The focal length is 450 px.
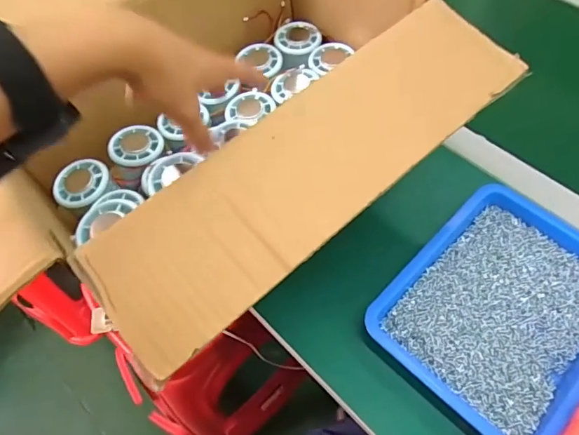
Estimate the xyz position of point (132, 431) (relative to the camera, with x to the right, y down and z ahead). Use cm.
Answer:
(-44.1, 59.8, 126.7)

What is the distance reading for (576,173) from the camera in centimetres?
146.1

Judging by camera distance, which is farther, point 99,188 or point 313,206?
point 99,188

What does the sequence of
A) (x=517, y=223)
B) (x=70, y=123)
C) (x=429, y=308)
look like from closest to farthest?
1. (x=70, y=123)
2. (x=429, y=308)
3. (x=517, y=223)

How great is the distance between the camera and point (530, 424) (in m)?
0.37

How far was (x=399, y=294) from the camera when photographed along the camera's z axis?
43.3 centimetres

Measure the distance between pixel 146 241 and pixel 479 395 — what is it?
300 mm

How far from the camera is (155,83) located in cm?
28.8

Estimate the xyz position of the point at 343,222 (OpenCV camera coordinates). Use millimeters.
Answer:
(37, 3, 308)

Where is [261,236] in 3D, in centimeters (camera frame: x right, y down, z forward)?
(-1.9, 1.2, 30.2)

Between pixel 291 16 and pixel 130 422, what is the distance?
1162mm

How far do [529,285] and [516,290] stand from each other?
0.01 meters

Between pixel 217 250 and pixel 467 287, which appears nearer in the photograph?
pixel 217 250

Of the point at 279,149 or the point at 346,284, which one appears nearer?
the point at 279,149

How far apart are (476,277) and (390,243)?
0.320ft

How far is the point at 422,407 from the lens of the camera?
0.39 m

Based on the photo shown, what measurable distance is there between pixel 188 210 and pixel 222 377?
55.0cm

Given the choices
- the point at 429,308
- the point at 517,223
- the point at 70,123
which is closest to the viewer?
the point at 70,123

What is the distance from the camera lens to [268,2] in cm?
55.8

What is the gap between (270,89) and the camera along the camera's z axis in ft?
1.71

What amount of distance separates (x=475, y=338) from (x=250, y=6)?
441mm

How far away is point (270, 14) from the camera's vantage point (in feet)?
1.87

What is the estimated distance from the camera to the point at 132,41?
0.27m
